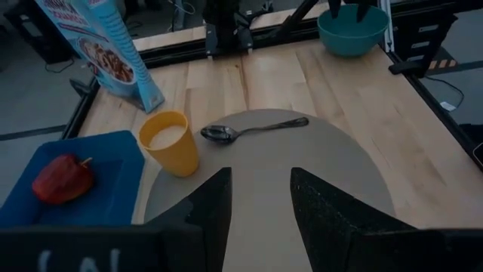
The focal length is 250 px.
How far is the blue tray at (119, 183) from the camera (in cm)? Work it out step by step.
True size ≈ 19.7 cm
Edge pixels: (19, 179), (140, 177)
Apparent size = √((140 − 19)² + (179 − 177)²) = 121 px
Depth = focal length × true size / apparent size = 250 × 19.7 / 121 = 40.7 cm
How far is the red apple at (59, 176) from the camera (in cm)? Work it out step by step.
True size ≈ 7.1 cm
Edge pixels: (49, 163), (74, 197)
Apparent size = √((74 − 49)² + (197 − 163)²) = 42 px
Depth = focal length × true size / apparent size = 250 × 7.1 / 42 = 42.3 cm
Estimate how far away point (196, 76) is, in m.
0.623
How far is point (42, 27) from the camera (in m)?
2.470
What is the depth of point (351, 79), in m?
0.530
